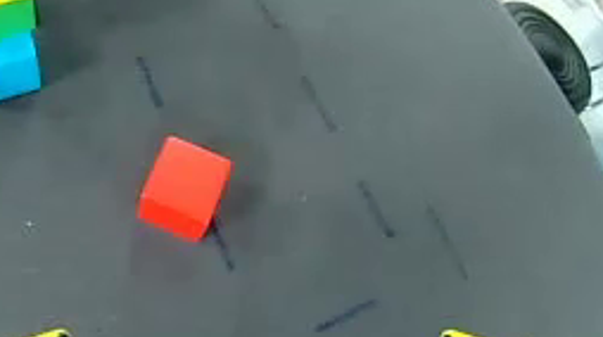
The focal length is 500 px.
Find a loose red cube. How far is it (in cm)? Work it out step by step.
Location: (183, 191)
Opposite edges: (148, 174), (220, 205)
Size in pixels = √((220 - 148)² + (205 - 174)²) = 78 px
Real size ≈ 3.2 cm
Depth = focal length × real size / size in pixels = 500 × 3.2 / 78 = 20.5 cm
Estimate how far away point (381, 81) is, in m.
0.296
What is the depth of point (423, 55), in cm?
31.7
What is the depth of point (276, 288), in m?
0.226
